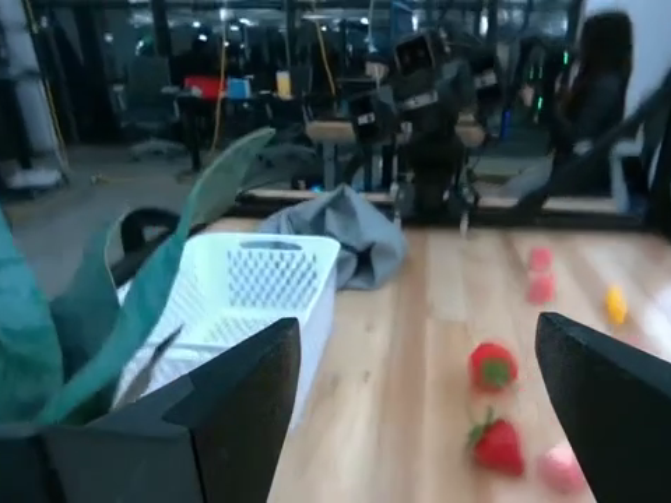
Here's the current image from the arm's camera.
Query: Judging by the image, which way, down or up, should the pink ball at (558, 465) go to reach the red strawberry at (492, 362)?
Options: down | up
Result: up
Query: Keeping the gripper still, would the red strawberry at (492, 362) need to go left to be in line with it?
Options: No | Yes
Result: Yes
Query: The pink ball right or left of gripper?
Options: left | right
Result: right
